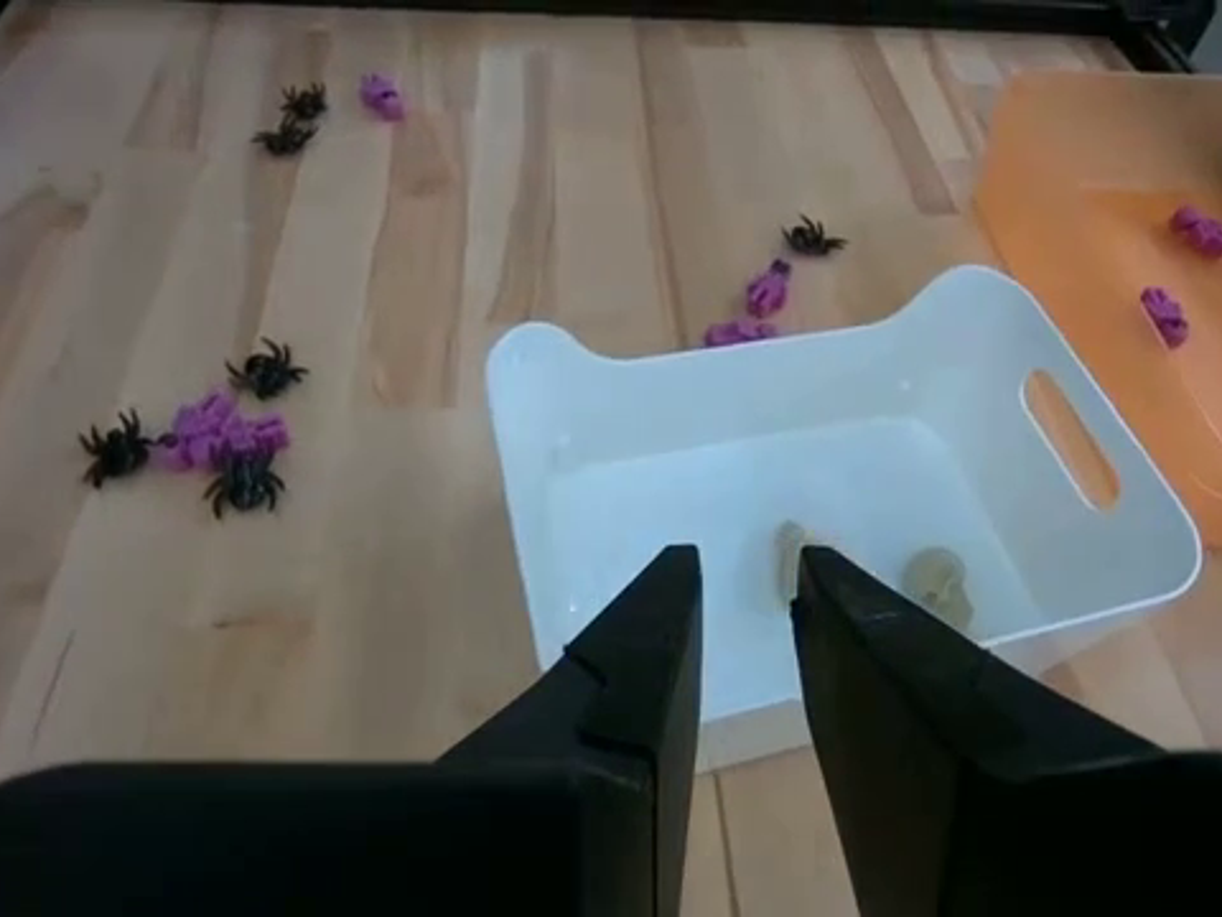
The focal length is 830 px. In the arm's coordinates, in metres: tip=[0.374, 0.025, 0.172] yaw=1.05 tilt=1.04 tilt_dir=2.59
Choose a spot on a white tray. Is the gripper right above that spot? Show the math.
White tray: pixel (854, 431)
Going straight down, the gripper lands at: (688, 884)
Error right in the image ≈ 0.069 m
Error up in the image ≈ 0.172 m
Image right, in the arm's axes = (cos(yaw), sin(yaw)) = (cos(1.05), sin(1.05)) = (0.498, 0.867)
Image up, in the arm's axes = (-sin(yaw), cos(yaw)) = (-0.867, 0.498)
Move = error right × image right + error up × image up = 0.069 × (0.498, 0.867) + 0.172 × (-0.867, 0.498) = (-0.115, 0.145) m
New position = tip + move = (0.374, 0.025) + (-0.115, 0.145) = (0.259, 0.170) m
Length of the move = √((-0.115)² + 0.145²) = 0.185 m
Lined up (within 0.02 m)? 0.185 ≥ 0.02, so no
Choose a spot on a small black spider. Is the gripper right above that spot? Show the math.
Small black spider: pixel (271, 373)
Going straight down, the gripper lands at: (688, 884)
Error right in the image ≈ -0.174 m
Error up in the image ≈ 0.184 m
Image right, in the arm's axes = (cos(yaw), sin(yaw)) = (cos(1.05), sin(1.05)) = (0.498, 0.867)
Image up, in the arm's axes = (-sin(yaw), cos(yaw)) = (-0.867, 0.498)
Move = error right × image right + error up × image up = -0.174 × (0.498, 0.867) + 0.184 × (-0.867, 0.498) = (-0.246, -0.059) m
New position = tip + move = (0.374, 0.025) + (-0.246, -0.059) = (0.128, -0.034) m
Length of the move = √((-0.246)² + (-0.059)²) = 0.253 m
Lined up (within 0.02 m)? 0.253 ≥ 0.02, so no
